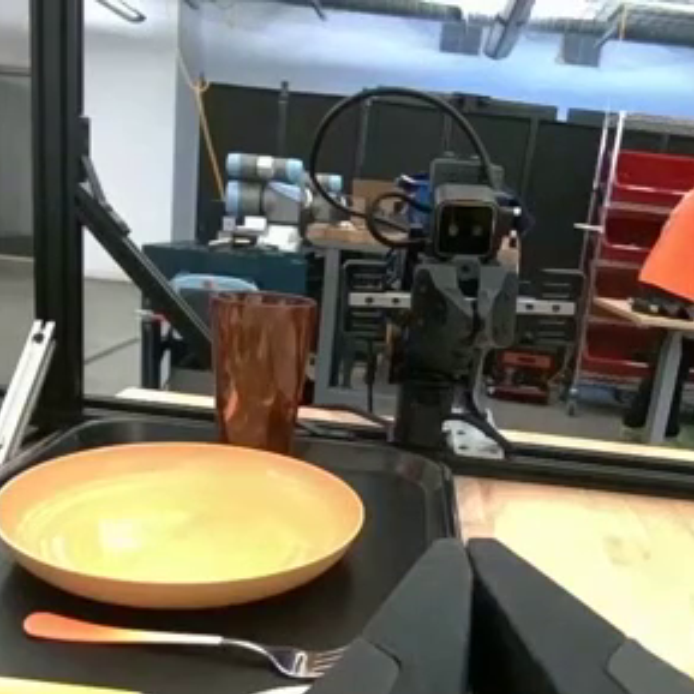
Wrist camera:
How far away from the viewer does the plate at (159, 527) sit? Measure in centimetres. 56.6 centimetres
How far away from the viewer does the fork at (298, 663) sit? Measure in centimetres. 42.4 centimetres
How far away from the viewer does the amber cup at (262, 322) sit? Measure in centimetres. 63.4 centimetres
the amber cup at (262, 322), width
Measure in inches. 2.9 inches
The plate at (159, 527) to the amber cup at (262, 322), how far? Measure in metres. 0.182 metres
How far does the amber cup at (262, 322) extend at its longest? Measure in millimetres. 128 millimetres
